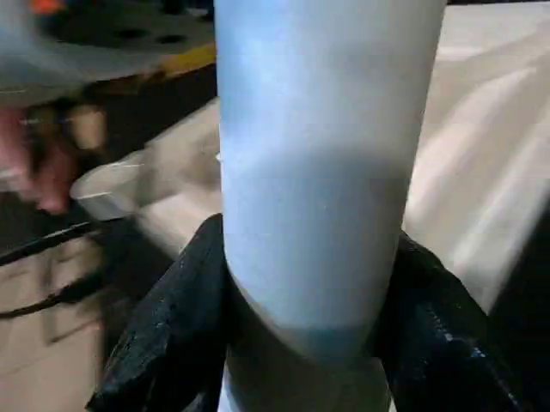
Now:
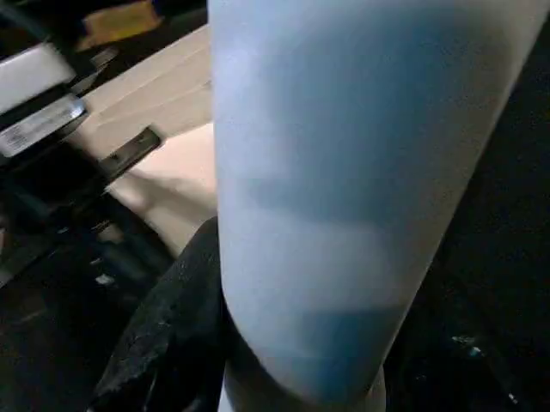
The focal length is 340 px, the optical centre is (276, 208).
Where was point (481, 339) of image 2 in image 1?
on the gripper
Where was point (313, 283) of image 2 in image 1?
out of view
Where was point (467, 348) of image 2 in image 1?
on the gripper
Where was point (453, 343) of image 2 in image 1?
on the gripper
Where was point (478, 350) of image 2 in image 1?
on the gripper
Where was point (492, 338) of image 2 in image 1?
on the gripper
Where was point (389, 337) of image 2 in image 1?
on the gripper
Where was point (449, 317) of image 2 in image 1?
on the gripper
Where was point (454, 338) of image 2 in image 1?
on the gripper
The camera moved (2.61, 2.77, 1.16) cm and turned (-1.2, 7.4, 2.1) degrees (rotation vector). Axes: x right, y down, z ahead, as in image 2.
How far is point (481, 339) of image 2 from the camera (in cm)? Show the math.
In image 1: it moves with the camera, so can't triangulate
Estimated depth ≈ 6.1 cm
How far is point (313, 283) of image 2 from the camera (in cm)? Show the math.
In image 1: out of view, so can't triangulate
Estimated depth ≈ 5.9 cm
